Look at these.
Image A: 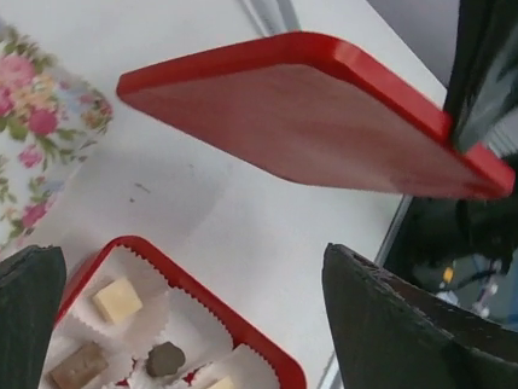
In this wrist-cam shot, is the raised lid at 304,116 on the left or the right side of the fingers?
right
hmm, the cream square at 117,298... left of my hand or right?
left
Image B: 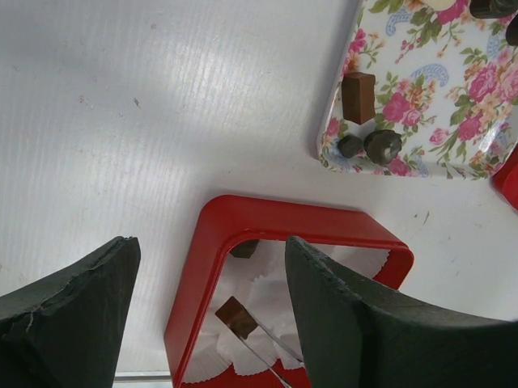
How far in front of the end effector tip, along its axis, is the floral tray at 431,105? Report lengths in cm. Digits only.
17.0
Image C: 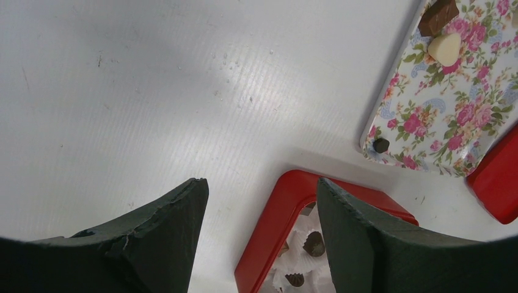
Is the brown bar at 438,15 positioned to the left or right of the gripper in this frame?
right
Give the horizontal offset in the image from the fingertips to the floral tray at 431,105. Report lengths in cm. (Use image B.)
18.7 right
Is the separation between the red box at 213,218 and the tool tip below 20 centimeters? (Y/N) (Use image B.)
Y
